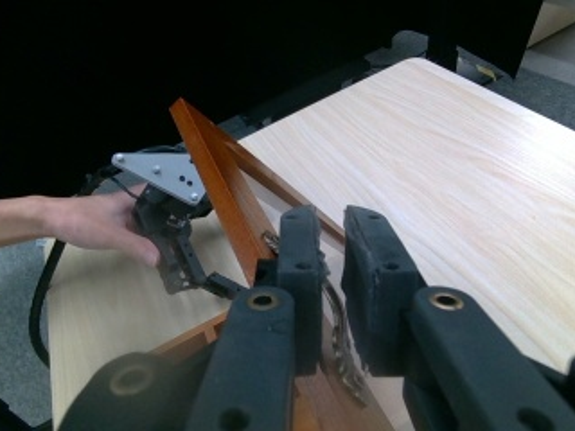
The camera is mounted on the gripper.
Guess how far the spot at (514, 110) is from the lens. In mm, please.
475

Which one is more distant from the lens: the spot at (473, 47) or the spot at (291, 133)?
spot at (473, 47)

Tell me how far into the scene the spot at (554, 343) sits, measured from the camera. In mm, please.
292

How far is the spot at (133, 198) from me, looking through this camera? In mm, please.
372

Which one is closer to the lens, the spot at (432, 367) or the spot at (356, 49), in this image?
spot at (432, 367)

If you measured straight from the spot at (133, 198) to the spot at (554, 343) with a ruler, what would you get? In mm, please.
375

